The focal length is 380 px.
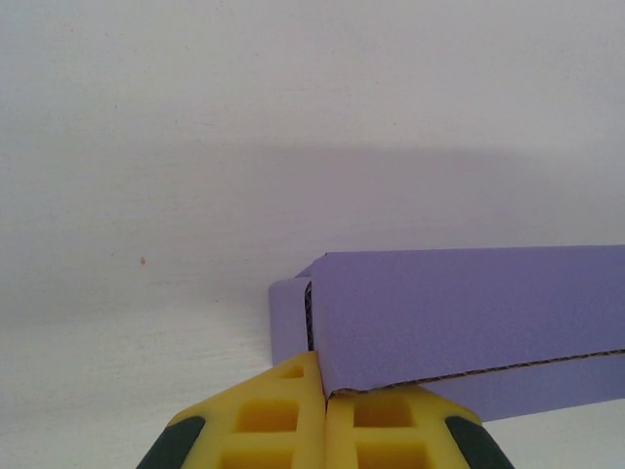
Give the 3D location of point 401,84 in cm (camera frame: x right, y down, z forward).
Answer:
(5.5, -9.0, 22.8)

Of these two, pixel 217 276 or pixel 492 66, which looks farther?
pixel 492 66

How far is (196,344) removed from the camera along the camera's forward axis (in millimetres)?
178

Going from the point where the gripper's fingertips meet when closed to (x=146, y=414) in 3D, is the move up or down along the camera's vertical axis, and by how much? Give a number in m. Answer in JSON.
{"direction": "down", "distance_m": 0.046}

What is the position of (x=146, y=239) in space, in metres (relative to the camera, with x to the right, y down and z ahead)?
(-0.077, 0.003, 0.181)

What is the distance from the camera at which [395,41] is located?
0.23 meters

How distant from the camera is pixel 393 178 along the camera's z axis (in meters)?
0.22

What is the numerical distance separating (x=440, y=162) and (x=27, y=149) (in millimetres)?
214

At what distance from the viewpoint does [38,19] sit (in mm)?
186

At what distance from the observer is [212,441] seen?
2.24 inches

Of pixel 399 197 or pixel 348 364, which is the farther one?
pixel 399 197

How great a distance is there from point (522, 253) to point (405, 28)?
0.626 feet

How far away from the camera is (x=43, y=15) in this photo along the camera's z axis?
187mm

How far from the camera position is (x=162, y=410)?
0.560 feet

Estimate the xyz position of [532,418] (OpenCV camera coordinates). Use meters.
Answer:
(0.124, 0.102, 0.210)

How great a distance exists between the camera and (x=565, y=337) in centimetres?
8.7

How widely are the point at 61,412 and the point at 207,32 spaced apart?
19.7 centimetres

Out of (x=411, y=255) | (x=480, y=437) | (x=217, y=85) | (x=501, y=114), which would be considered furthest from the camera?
(x=501, y=114)

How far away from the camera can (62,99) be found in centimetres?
18.4

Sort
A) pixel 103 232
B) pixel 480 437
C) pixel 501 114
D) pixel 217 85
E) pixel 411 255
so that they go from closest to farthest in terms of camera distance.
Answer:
pixel 480 437, pixel 411 255, pixel 103 232, pixel 217 85, pixel 501 114

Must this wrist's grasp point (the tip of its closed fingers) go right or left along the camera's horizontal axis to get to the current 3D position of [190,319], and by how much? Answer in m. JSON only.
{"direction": "left", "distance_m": 0.058}

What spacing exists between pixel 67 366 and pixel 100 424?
0.094 ft

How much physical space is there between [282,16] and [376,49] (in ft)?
0.19

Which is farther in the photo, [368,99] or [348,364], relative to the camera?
[368,99]

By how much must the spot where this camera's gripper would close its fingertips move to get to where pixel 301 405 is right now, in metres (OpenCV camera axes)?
(-0.003, -0.004, -0.025)

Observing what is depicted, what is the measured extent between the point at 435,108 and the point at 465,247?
0.09 metres

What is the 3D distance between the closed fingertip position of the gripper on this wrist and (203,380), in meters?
0.10
